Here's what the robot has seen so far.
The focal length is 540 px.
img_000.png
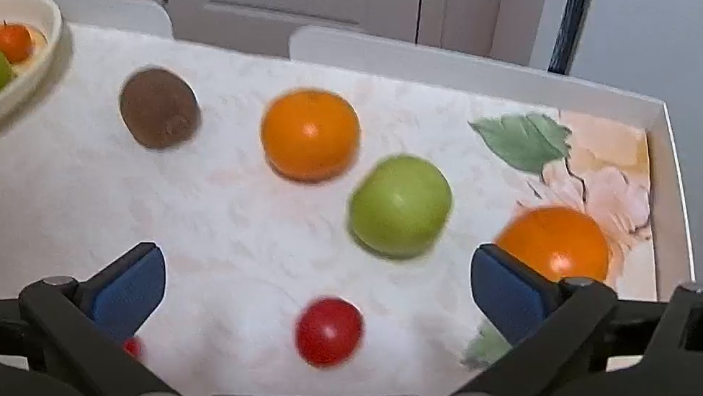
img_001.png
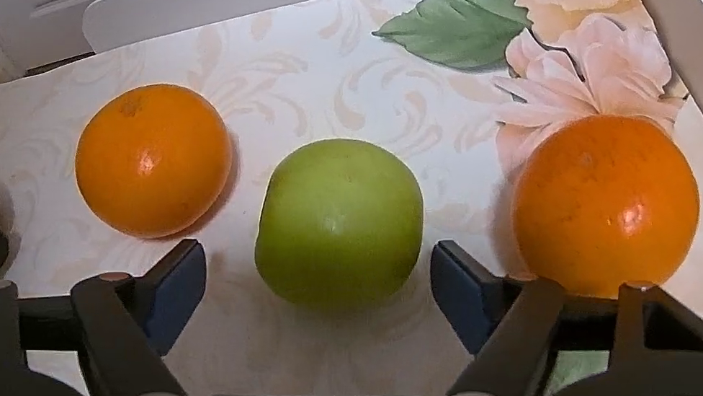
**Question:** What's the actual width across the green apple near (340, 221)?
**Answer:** Best guess: 0.047 meters.

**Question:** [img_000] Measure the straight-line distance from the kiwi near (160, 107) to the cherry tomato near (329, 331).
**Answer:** Around 0.181 meters.

